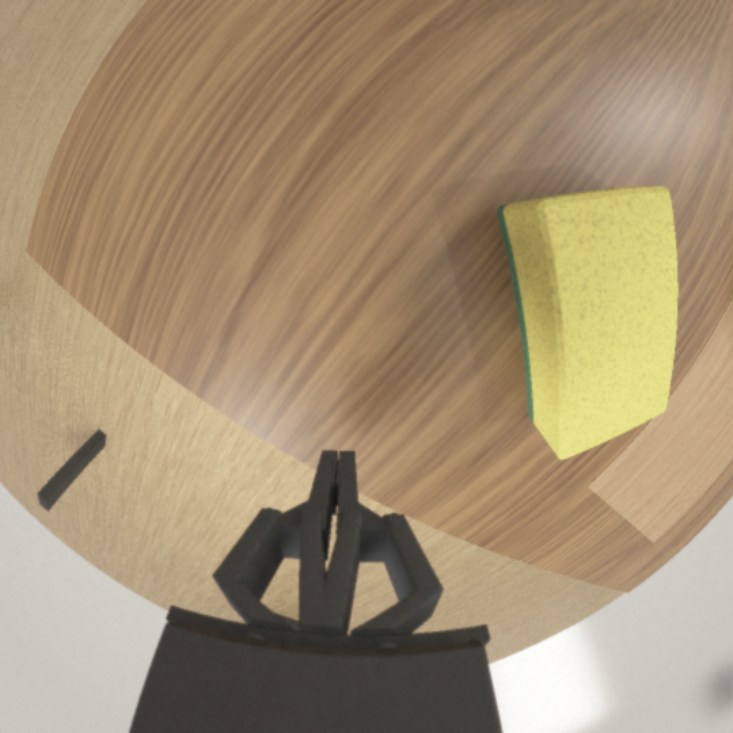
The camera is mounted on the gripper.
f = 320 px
camera view, up or down, to get the fingers pointed at pixel <433, 147>
Return JSON.
Answer:
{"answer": "up"}
Compute the x-y correction (end-effector frame, no approach) needed to point the gripper at the sponge. I need it in inches. Return JSON. Use signs: + is right and down.
Answer:
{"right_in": 3.7, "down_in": -3.2}
How much left-right adjustment before the fingers are lined up with pixel <596, 511>? I need it in inches. Return JSON. Use signs: + is right.
Answer:
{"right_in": 7.7}
Say whether the arm needs to shift left or right to align with pixel <433, 147>. Return JSON.
Answer:
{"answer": "right"}
How far must I translate sideways so my jaws align with pixel <281, 205>? I need it in inches. Return JSON. Use signs: + is right.
Answer:
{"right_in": -0.8}
Could you estimate how far the sponge is from the camera? I need it in inches. Return JSON.
Answer:
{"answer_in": 3.7}
